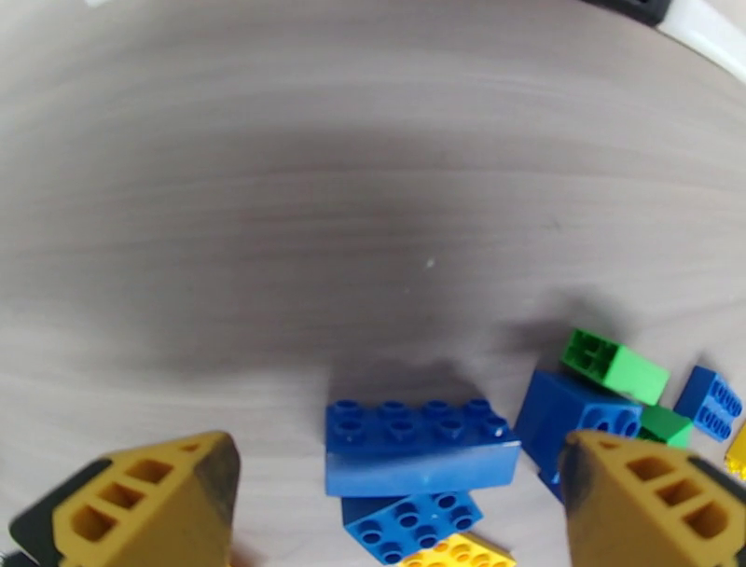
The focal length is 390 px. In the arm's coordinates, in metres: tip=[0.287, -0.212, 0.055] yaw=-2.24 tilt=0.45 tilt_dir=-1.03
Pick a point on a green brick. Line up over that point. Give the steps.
Green brick: at (607, 363)
Where the gripper would land: (383, 416)
Offset right in the image ≈ 0.084 m
Offset up in the image ≈ 0.012 m
Image right, in the arm's axes = (cos(yaw), sin(yaw)) = (cos(-2.24), sin(-2.24)) = (-0.620, -0.784)
Image up, in the arm's axes = (-sin(yaw), cos(yaw)) = (0.784, -0.620)
Move = offset right · image right + offset up · image up = 0.084 · (-0.620, -0.784) + 0.012 · (0.784, -0.620) = (-0.043, -0.073) m
Target = tip + move = (0.287, -0.212) + (-0.043, -0.073) = (0.244, -0.285) m
Distance to move = √((-0.043)² + (-0.073)²) = 0.085 m
Lined up before moving (within 0.02 m)? 0.085 ≥ 0.02, so no
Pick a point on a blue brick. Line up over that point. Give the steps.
Blue brick: at (392, 528)
Where the gripper would land: (383, 416)
Offset right in the image ≈ 0.004 m
Offset up in the image ≈ -0.053 m
Image right, in the arm's axes = (cos(yaw), sin(yaw)) = (cos(-2.24), sin(-2.24)) = (-0.620, -0.784)
Image up, in the arm's axes = (-sin(yaw), cos(yaw)) = (0.784, -0.620)
Move = offset right · image right + offset up · image up = 0.004 · (-0.620, -0.784) + (-0.053) · (0.784, -0.620) = (-0.044, 0.030) m
Target = tip + move = (0.287, -0.212) + (-0.044, 0.030) = (0.243, -0.182) m
Distance to move = √((-0.044)² + 0.030²) = 0.053 m
Lined up before moving (within 0.02 m)? 0.053 ≥ 0.02, so no
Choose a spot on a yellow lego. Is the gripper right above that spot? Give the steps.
Yellow lego: at (460, 550)
Where the gripper would land: (383, 416)
Offset right in the image ≈ 0.037 m
Offset up in the image ≈ -0.083 m
Image right, in the arm's axes = (cos(yaw), sin(yaw)) = (cos(-2.24), sin(-2.24)) = (-0.620, -0.784)
Image up, in the arm's axes = (-sin(yaw), cos(yaw)) = (0.784, -0.620)
Move = offset right · image right + offset up · image up = 0.037 · (-0.620, -0.784) + (-0.083) · (0.784, -0.620) = (-0.088, 0.022) m
Target = tip + move = (0.287, -0.212) + (-0.088, 0.022) = (0.199, -0.190) m
Distance to move = √((-0.088)² + 0.022²) = 0.091 m
Lined up (within 0.02 m)? 0.091 ≥ 0.02, so no
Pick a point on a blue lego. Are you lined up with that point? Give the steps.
Blue lego: at (708, 402)
Where the gripper would land: (383, 416)
Offset right in the image ≈ 0.180 m
Offset up in the image ≈ -0.027 m (as if seen from straight overhead; perspective puts the point's pixel above the landing spot)
Image right, in the arm's axes = (cos(yaw), sin(yaw)) = (cos(-2.24), sin(-2.24)) = (-0.620, -0.784)
Image up, in the arm's axes = (-sin(yaw), cos(yaw)) = (0.784, -0.620)
Move = offset right · image right + offset up · image up = 0.180 · (-0.620, -0.784) + (-0.027) · (0.784, -0.620) = (-0.133, -0.124) m
Target = tip + move = (0.287, -0.212) + (-0.133, -0.124) = (0.154, -0.336) m
Distance to move = √((-0.133)² + (-0.124)²) = 0.182 m
Lined up (within 0.02 m)? 0.182 ≥ 0.02, so no
